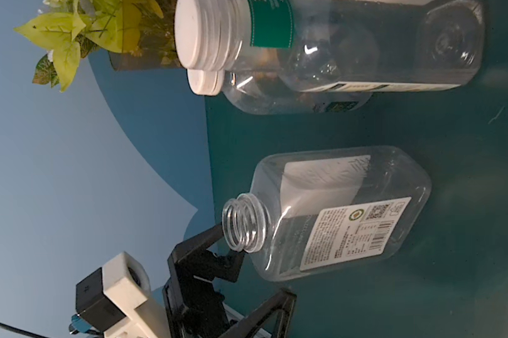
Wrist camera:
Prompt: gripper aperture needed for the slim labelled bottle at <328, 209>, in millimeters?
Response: about 98 millimeters

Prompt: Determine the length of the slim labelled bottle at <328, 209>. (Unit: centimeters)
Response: about 16.7 centimeters

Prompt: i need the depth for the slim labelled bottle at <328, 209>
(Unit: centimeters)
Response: about 30.8 centimeters

